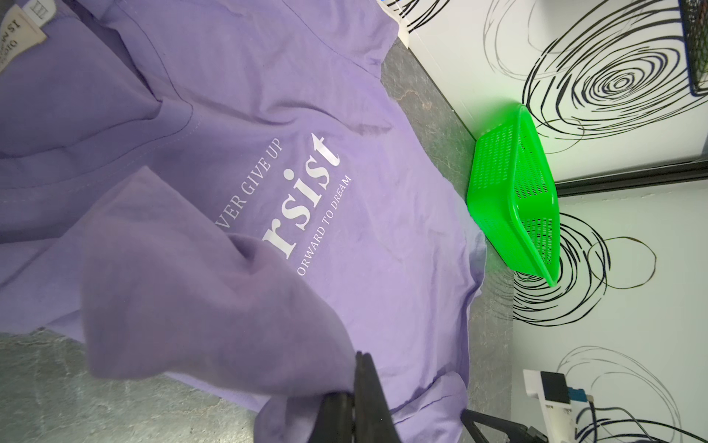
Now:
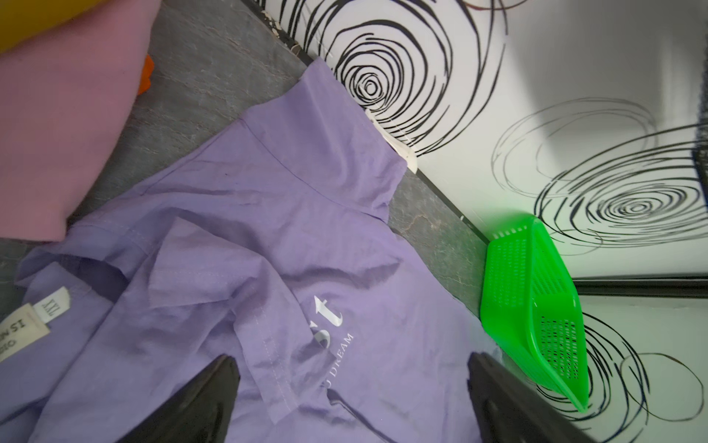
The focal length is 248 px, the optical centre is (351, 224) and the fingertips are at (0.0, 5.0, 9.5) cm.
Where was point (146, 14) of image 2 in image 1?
out of view
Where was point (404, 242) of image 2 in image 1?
[396, 106]
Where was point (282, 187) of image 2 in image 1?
[273, 11]
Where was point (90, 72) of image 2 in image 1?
out of view
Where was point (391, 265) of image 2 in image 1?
[384, 128]
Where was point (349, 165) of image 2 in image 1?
[339, 12]
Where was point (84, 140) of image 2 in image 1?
out of view
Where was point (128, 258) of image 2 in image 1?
[125, 29]
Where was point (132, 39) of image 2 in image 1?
out of view
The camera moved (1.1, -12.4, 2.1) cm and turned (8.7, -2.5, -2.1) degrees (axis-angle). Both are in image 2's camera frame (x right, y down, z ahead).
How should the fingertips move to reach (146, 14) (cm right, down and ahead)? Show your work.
In image 1: out of view, so can't triangulate
Depth by eye ~ 15.5 cm
Right of the camera ~ -12.8 cm
Down from the camera ~ -12.3 cm
Offset = (right, down, depth) - fingertips = (-12.8, -12.3, 15.5) - (0.0, 5.0, 9.5) = (-12.8, -17.3, 6.0) cm
If I closed now, would that point be between the fingertips? no
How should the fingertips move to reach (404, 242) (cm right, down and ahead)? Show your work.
In image 1: (396, 106)
Lens distortion: small, but non-square pixels can throw off triangulation
Depth by eye ~ 35.2 cm
Right of the camera ~ 7.5 cm
Down from the camera ~ 2.4 cm
Offset = (right, down, depth) - fingertips = (7.5, 2.4, 35.2) - (0.0, 5.0, 9.5) = (7.5, -2.6, 25.7) cm
If I closed now, would that point be between the fingertips? no
